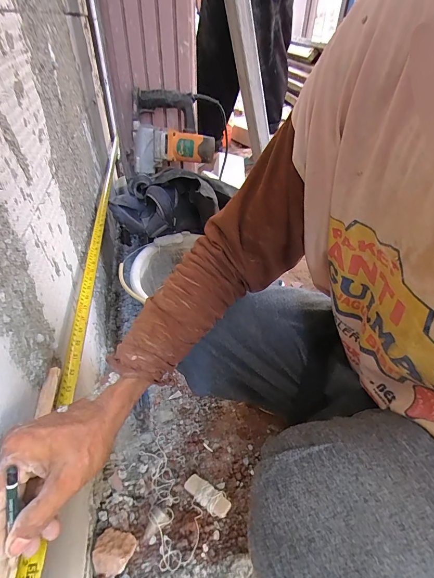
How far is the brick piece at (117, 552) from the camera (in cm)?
47.2
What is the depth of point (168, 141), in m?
0.861
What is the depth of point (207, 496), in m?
0.543
